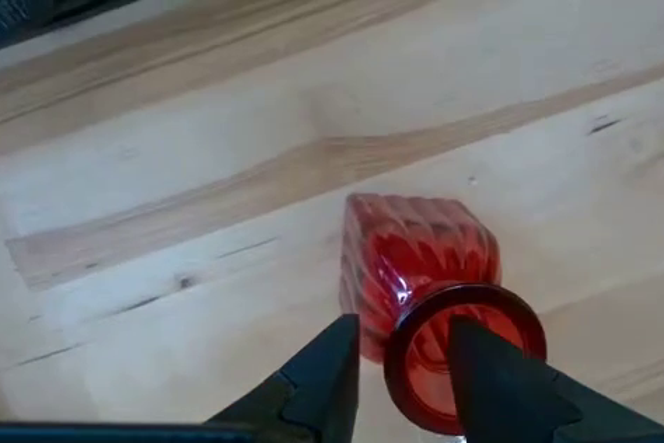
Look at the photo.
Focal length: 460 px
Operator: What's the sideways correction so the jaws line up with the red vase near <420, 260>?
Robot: Right by 0.004 metres
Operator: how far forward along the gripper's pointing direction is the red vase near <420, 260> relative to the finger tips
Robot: About 0.018 metres
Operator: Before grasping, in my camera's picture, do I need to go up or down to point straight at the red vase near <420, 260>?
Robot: Up
